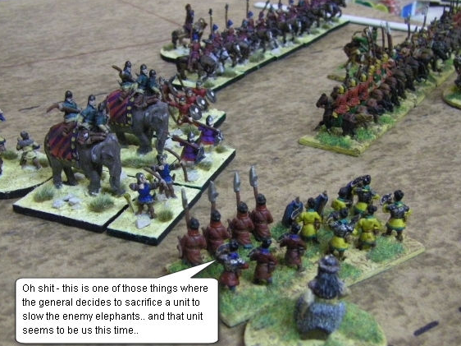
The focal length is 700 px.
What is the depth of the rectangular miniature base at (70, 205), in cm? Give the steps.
Edge pixels: (13, 208), (127, 205)
Real size ≈ 4.5 cm
Apparent size = √((127 - 13)² + (208 - 205)²) = 114 px
Distance = focal length · real size / apparent size = 700 · 4.5 / 114 = 27.6 cm
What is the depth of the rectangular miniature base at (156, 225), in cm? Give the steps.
Edge pixels: (106, 231), (201, 195)
Real size ≈ 3.9 cm
Apparent size = √((201 - 106)² + (231 - 195)²) = 102 px
Distance = focal length · real size / apparent size = 700 · 3.9 / 102 = 26.8 cm
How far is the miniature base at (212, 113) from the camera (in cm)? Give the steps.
Edge pixels: (169, 122), (226, 117)
Real size ≈ 2.9 cm
Apparent size = √((226 - 169)² + (122 - 117)²) = 57 px
Distance = focal length · real size / apparent size = 700 · 2.9 / 57 = 35.6 cm
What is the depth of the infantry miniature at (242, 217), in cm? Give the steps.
Edge pixels: (238, 172), (238, 244)
Real size ≈ 2.5 cm
Apparent size = 244 - 172 = 72 px
Distance = focal length · real size / apparent size = 700 · 2.5 / 72 = 24.3 cm
